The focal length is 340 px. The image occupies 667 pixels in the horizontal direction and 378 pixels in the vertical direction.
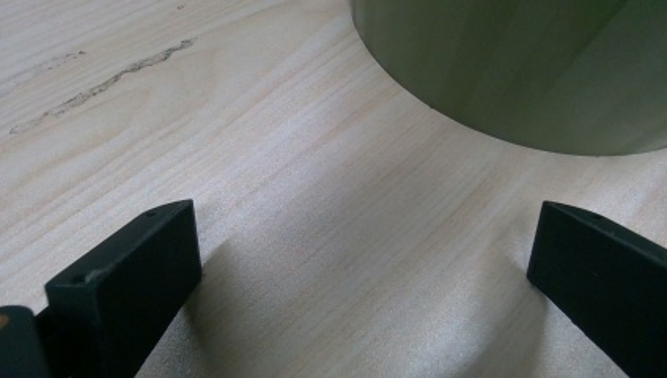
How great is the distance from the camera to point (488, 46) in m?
0.093

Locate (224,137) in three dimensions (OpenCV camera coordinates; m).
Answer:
(-0.039, -0.018, 0.120)

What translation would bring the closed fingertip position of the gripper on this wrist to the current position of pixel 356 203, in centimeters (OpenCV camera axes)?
(-0.2, -0.3, -0.4)

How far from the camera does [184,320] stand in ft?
0.307

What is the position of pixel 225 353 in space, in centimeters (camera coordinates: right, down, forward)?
(-2.9, 4.4, 9.0)

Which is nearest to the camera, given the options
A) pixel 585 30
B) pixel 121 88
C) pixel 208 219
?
pixel 585 30

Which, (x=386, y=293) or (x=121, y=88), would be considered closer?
(x=386, y=293)

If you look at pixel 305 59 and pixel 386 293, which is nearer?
pixel 386 293

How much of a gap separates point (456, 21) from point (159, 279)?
0.300ft

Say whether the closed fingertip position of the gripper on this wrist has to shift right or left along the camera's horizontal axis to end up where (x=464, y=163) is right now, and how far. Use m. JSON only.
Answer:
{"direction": "right", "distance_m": 0.035}

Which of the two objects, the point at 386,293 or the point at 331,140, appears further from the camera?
the point at 331,140

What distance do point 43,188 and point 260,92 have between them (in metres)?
0.079

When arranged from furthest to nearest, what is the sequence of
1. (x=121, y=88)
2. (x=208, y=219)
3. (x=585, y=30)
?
(x=121, y=88), (x=208, y=219), (x=585, y=30)

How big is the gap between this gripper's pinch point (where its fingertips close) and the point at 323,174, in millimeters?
18

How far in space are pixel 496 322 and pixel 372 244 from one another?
1.57 inches

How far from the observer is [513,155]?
11.7 cm

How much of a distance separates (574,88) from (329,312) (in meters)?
0.092

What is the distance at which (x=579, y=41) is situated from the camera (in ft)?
0.268

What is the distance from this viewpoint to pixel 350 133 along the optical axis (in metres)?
0.121

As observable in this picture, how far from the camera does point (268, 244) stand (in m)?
0.103

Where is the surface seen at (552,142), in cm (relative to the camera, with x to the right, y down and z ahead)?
(7.4, -1.6, 11.4)

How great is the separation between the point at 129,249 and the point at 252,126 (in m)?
0.071

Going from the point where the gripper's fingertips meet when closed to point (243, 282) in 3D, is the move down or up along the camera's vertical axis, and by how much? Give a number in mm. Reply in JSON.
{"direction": "down", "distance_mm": 19}

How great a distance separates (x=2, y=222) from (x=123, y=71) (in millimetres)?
67

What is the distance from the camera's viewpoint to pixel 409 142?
0.392ft

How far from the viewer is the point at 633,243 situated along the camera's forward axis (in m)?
0.062

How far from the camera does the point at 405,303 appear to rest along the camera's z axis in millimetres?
96
